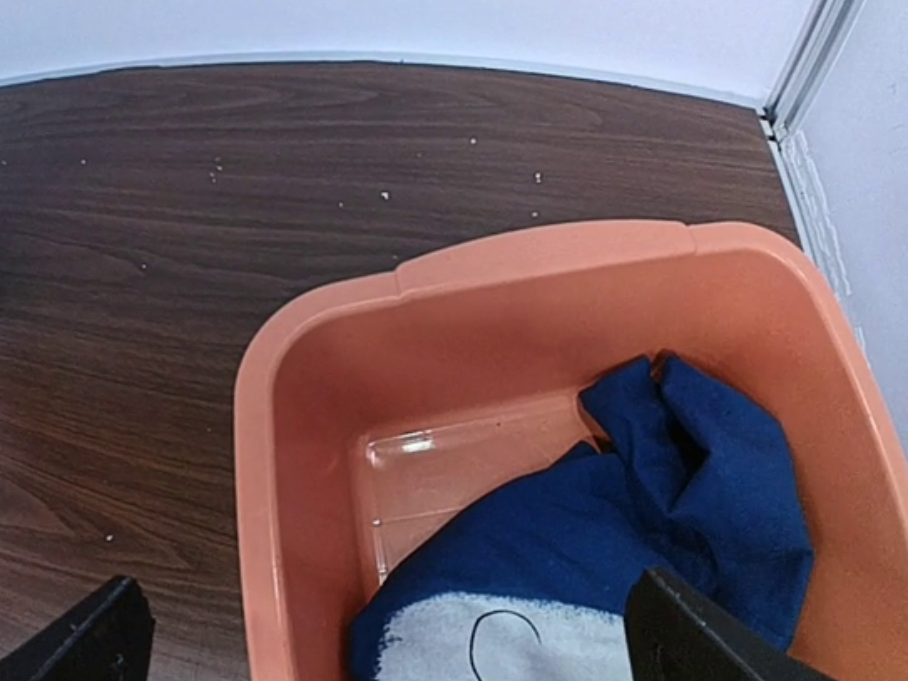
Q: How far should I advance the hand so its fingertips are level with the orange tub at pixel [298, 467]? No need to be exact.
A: It's 5 in.
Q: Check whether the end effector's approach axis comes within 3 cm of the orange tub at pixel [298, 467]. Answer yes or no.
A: No
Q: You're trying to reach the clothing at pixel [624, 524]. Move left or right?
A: Right, no doubt.
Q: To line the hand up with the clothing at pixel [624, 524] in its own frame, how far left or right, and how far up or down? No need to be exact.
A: It's 5 in to the right and 4 in down.
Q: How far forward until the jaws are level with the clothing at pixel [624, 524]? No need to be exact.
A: I'd say 5 in.
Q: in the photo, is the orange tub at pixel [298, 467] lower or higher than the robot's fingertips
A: The orange tub at pixel [298, 467] is higher in the photo.
